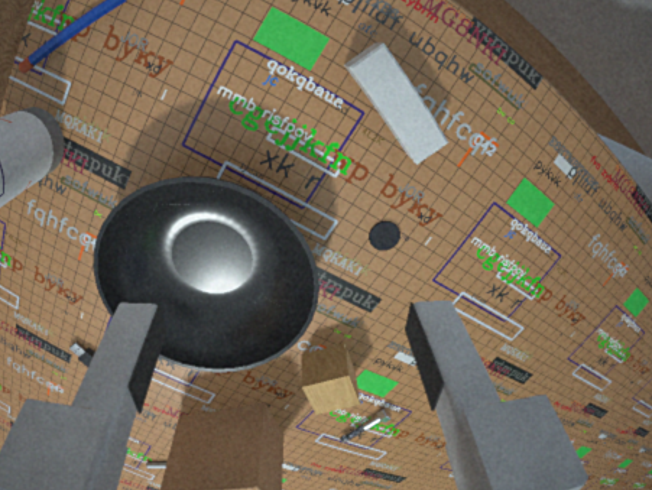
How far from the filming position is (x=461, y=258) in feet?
0.937

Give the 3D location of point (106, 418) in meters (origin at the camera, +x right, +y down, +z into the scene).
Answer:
(-0.048, 0.039, 0.076)

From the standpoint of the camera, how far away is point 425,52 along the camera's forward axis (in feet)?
0.714

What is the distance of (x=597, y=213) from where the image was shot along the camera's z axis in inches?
10.88

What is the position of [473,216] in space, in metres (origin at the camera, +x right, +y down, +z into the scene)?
(0.102, -0.020, 0.270)

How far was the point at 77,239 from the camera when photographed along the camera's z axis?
10.17 inches

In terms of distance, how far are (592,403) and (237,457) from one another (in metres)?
0.409

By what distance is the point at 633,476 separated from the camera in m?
0.563

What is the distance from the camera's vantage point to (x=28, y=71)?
0.198 meters

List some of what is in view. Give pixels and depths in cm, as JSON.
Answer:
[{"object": "box", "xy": [226, 464], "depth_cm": 29.2}, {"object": "block", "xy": [396, 101], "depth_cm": 20.6}, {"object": "cube", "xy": [330, 379], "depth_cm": 28.6}, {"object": "pencil", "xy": [80, 25], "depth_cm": 18.4}, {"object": "bowl", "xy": [210, 271], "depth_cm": 27.3}, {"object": "coin", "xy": [383, 236], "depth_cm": 27.1}]

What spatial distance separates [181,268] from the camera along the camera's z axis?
10.64 inches

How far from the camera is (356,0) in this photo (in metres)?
0.201

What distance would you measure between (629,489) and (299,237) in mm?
940
